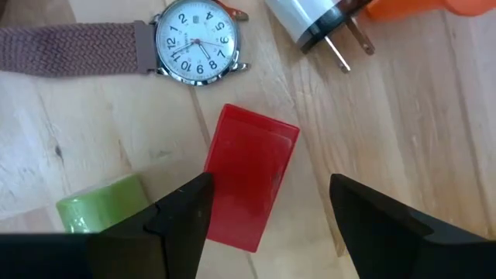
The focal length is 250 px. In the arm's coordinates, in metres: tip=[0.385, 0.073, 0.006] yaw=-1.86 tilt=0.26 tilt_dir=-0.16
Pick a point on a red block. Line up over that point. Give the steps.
Red block: pixel (250, 186)
Where the gripper would land: (272, 183)
Offset right in the image ~ -0.010 m
Offset up in the image ~ -0.002 m
Image right, in the arm's axes = (cos(yaw), sin(yaw)) = (cos(-1.86), sin(-1.86)) = (-0.285, -0.958)
Image up, in the arm's axes = (-sin(yaw), cos(yaw)) = (0.958, -0.285)
Move = offset right * image right + offset up * image up = -0.010 * (-0.285, -0.958) + (-0.002) * (0.958, -0.285) = (0.001, 0.010) m
New position = tip + move = (0.385, 0.073) + (0.001, 0.010) = (0.386, 0.083) m
Length of the move = sqrt(0.001**2 + 0.010**2) = 0.010 m
Lined up before moving (within 0.02 m)? 0.010 < 0.02, so yes
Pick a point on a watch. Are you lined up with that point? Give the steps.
Watch: pixel (194, 47)
Where the gripper would land: (272, 183)
Offset right in the image ~ -0.035 m
Offset up in the image ~ 0.059 m
Image right, in the arm's axes = (cos(yaw), sin(yaw)) = (cos(-1.86), sin(-1.86)) = (-0.285, -0.958)
Image up, in the arm's axes = (-sin(yaw), cos(yaw)) = (0.958, -0.285)
Move = offset right * image right + offset up * image up = -0.035 * (-0.285, -0.958) + 0.059 * (0.958, -0.285) = (0.066, 0.017) m
New position = tip + move = (0.385, 0.073) + (0.066, 0.017) = (0.451, 0.090) m
Length of the move = sqrt(0.066**2 + 0.017**2) = 0.068 m
Lined up (within 0.02 m)? 0.068 >= 0.02, so no
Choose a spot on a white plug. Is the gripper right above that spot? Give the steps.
White plug: pixel (310, 22)
Where the gripper would land: (272, 183)
Offset right in the image ~ 0.012 m
Offset up in the image ~ 0.063 m
Image right, in the arm's axes = (cos(yaw), sin(yaw)) = (cos(-1.86), sin(-1.86)) = (-0.285, -0.958)
Image up, in the arm's axes = (-sin(yaw), cos(yaw)) = (0.958, -0.285)
Move = offset right * image right + offset up * image up = 0.012 * (-0.285, -0.958) + 0.063 * (0.958, -0.285) = (0.057, -0.029) m
New position = tip + move = (0.385, 0.073) + (0.057, -0.029) = (0.442, 0.044) m
Length of the move = sqrt(0.057**2 + (-0.029)**2) = 0.064 m
Lined up (within 0.02 m)? 0.064 >= 0.02, so no
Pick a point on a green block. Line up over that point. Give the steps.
Green block: pixel (101, 205)
Where the gripper would land: (272, 183)
Offset right in the image ~ -0.071 m
Offset up in the image ~ -0.008 m
Image right, in the arm's axes = (cos(yaw), sin(yaw)) = (cos(-1.86), sin(-1.86)) = (-0.285, -0.958)
Image up, in the arm's axes = (-sin(yaw), cos(yaw)) = (0.958, -0.285)
Move = offset right * image right + offset up * image up = -0.071 * (-0.285, -0.958) + (-0.008) * (0.958, -0.285) = (0.013, 0.070) m
New position = tip + move = (0.385, 0.073) + (0.013, 0.070) = (0.398, 0.143) m
Length of the move = sqrt(0.013**2 + 0.070**2) = 0.071 m
Lined up before moving (within 0.02 m)? 0.071 >= 0.02, so no
